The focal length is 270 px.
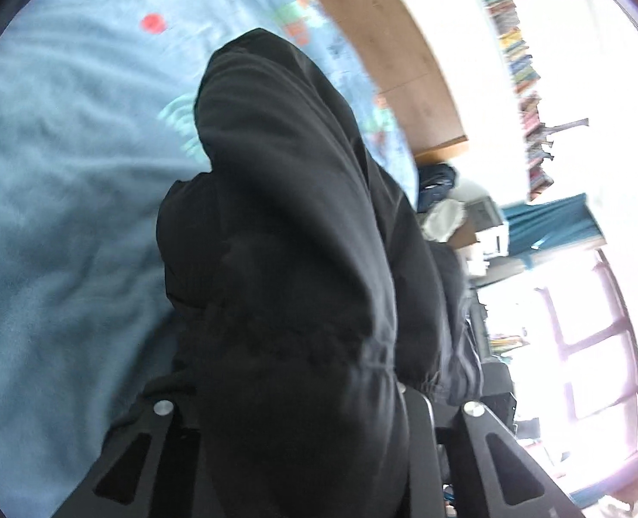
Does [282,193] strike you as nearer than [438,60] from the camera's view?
Yes

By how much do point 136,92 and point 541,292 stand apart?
275.5 cm

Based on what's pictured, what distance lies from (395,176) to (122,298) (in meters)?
1.112

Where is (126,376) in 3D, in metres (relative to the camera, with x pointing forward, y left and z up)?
(0.102, 0.102, -0.061)

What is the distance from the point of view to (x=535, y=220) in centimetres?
169.7

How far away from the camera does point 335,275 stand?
0.072 meters

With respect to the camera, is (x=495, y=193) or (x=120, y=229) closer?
(x=120, y=229)

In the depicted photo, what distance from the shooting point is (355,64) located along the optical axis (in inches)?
36.00

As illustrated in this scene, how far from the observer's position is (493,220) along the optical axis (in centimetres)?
157.6

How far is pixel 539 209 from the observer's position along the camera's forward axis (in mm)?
1653

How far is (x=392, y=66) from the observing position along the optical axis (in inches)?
41.28

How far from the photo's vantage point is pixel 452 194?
1706mm

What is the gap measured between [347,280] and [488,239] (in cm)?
199.2

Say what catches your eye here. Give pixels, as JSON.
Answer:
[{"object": "light blue bedspread", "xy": [60, 220]}]

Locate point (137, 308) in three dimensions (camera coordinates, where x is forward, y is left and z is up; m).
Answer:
(0.121, 0.101, -0.027)

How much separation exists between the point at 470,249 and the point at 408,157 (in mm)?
816

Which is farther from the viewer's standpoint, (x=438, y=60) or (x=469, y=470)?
(x=438, y=60)

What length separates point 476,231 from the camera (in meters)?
1.618
